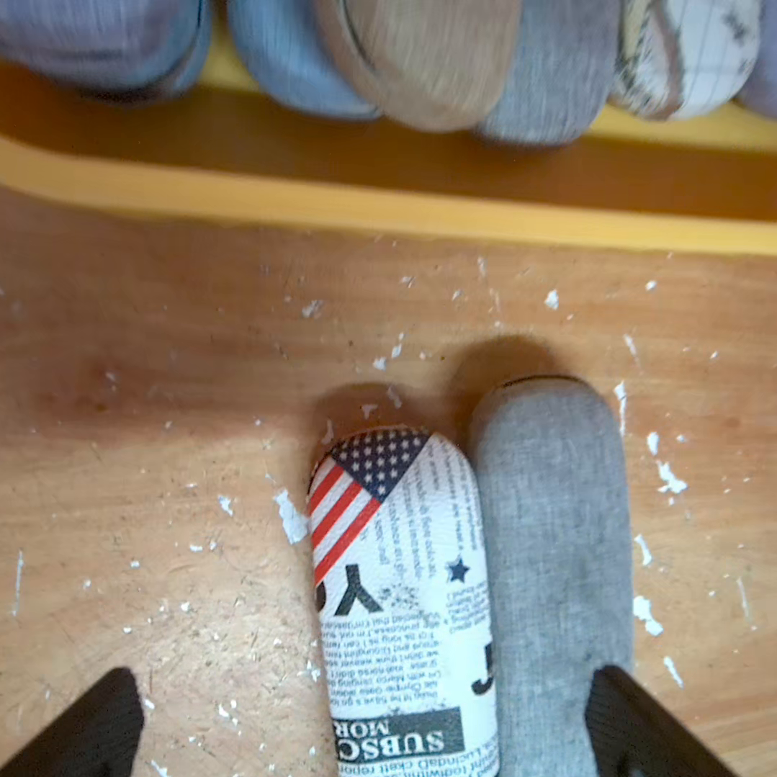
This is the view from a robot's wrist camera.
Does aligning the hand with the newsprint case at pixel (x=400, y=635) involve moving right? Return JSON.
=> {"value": true}
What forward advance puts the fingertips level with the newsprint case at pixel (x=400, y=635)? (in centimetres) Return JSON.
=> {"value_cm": 5.1}
